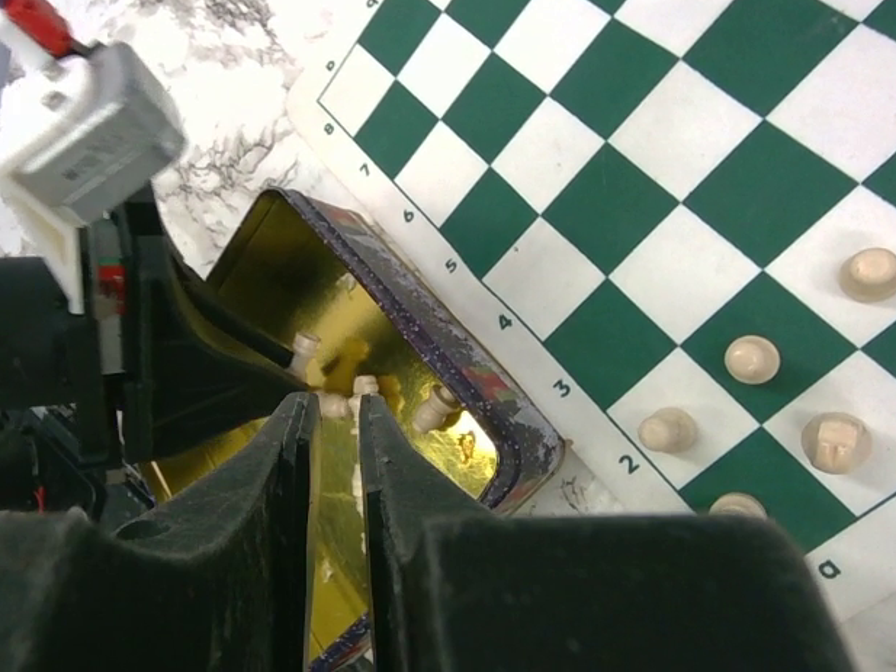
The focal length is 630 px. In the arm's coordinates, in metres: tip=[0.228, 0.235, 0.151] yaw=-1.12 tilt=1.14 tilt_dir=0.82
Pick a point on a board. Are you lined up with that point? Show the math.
Board: pixel (625, 145)
Spot straight below the gripper: (552, 410)
Error right in the picture ≈ 0.035 m
Error up in the picture ≈ 0.101 m
Picture right, in the arm's axes = (cos(yaw), sin(yaw)) = (cos(-1.12), sin(-1.12)) = (0.436, -0.900)
Picture up, in the arm's axes = (-sin(yaw), cos(yaw)) = (0.900, 0.436)
Move = error right * picture right + error up * picture up = 0.035 * (0.436, -0.900) + 0.101 * (0.900, 0.436) = (0.106, 0.013) m
Target = tip + move = (0.228, 0.235) + (0.106, 0.013) = (0.334, 0.248) m
Distance to move = sqrt(0.106^2 + 0.013^2) = 0.107 m
Lined up (within 0.02 m)? 0.107 >= 0.02, so no
